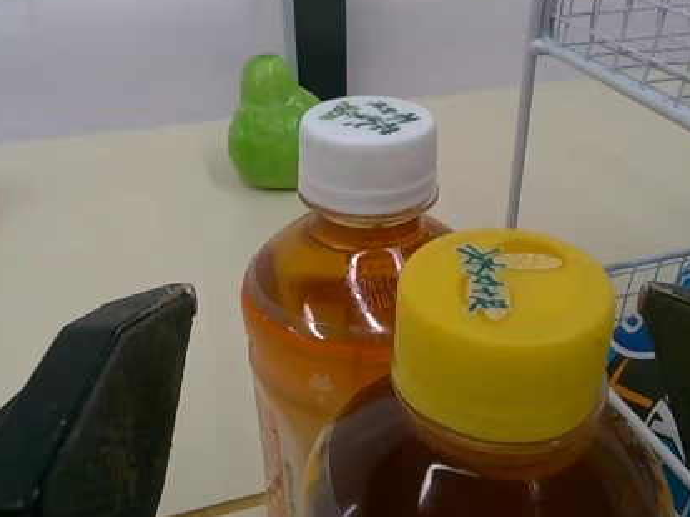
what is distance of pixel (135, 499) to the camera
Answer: 7.5 centimetres.
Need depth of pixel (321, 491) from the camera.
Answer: 10.5 centimetres.
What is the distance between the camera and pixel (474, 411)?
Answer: 7.8 centimetres.
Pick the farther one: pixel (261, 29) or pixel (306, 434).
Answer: Pixel (261, 29).
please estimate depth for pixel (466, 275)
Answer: 8.4 centimetres.
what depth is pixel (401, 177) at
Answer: 13.2 centimetres.
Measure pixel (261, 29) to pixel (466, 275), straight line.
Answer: 64.2 centimetres.
